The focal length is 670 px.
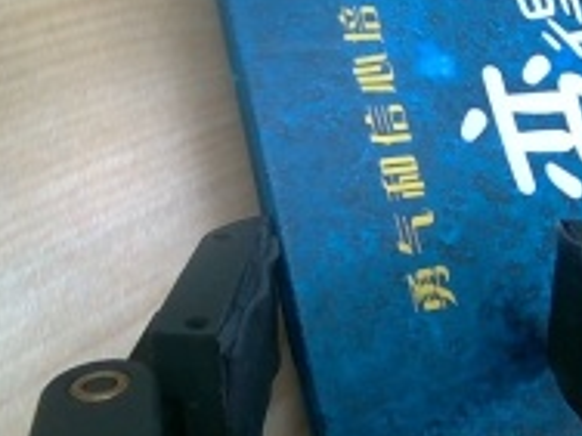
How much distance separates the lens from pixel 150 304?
0.398 ft

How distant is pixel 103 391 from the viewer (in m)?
0.07

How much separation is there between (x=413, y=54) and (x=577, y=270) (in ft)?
0.16

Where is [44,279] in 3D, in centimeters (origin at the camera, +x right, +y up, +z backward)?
(-4.2, -1.1, -11.8)

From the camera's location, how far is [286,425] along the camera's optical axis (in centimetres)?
12.0

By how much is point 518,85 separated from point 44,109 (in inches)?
3.40

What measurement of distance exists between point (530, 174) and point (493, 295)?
0.02 m

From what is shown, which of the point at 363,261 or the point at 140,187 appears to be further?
the point at 140,187

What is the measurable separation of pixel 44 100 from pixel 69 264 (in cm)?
3.2

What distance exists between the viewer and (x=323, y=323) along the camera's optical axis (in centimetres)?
9.7

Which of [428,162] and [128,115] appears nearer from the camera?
[428,162]

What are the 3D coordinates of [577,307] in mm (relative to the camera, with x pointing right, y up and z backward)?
(39, -12, -87)

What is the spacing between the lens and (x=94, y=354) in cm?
11.6

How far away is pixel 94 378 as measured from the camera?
0.07 metres

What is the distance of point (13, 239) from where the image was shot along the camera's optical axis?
4.70 inches

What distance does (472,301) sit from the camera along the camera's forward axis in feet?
0.33

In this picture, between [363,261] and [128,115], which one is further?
[128,115]

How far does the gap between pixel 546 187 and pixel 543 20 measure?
0.04 meters

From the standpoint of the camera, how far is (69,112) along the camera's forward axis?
0.13 meters

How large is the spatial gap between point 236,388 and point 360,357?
0.090 feet

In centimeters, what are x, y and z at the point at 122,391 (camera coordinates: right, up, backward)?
(-1.7, -1.7, -6.8)
